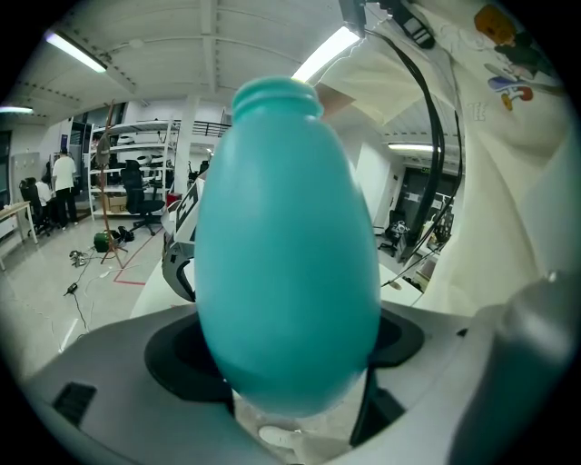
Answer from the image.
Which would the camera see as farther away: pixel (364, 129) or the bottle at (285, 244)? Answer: pixel (364, 129)
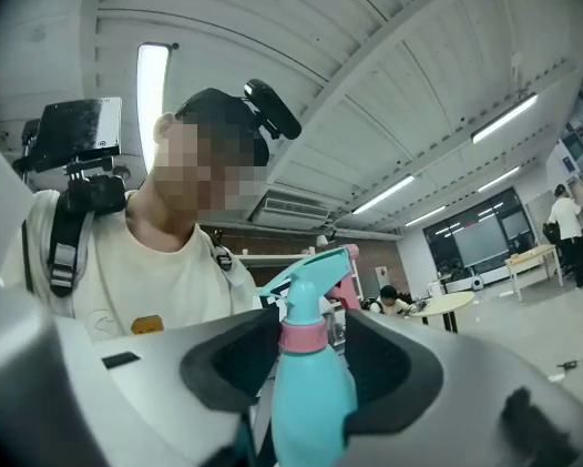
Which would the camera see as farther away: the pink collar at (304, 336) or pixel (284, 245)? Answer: pixel (284, 245)
